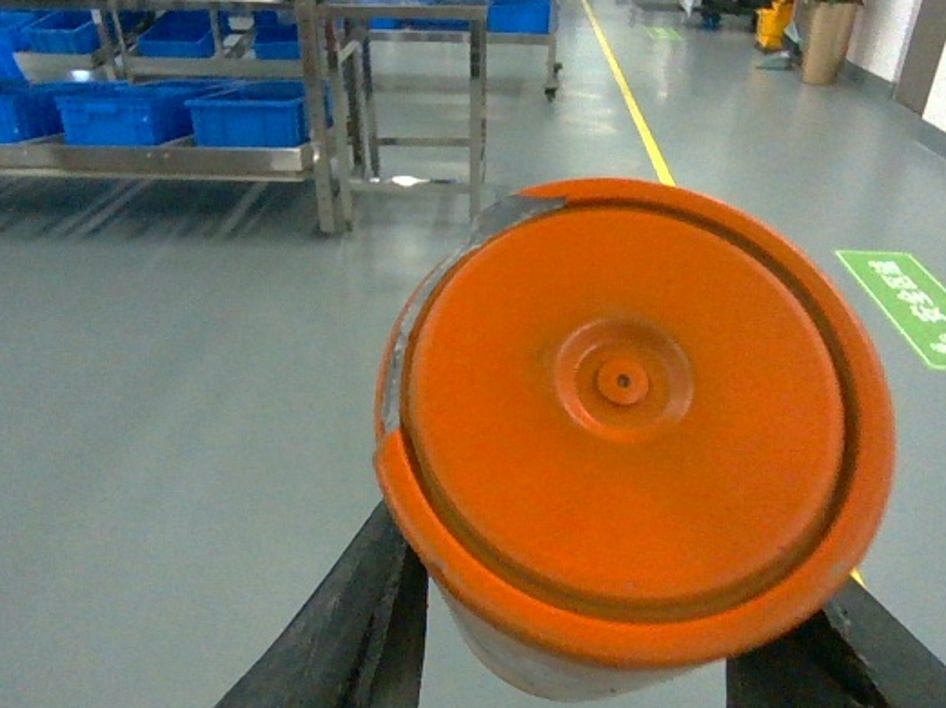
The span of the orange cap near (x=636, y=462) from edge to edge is 4.5 centimetres.
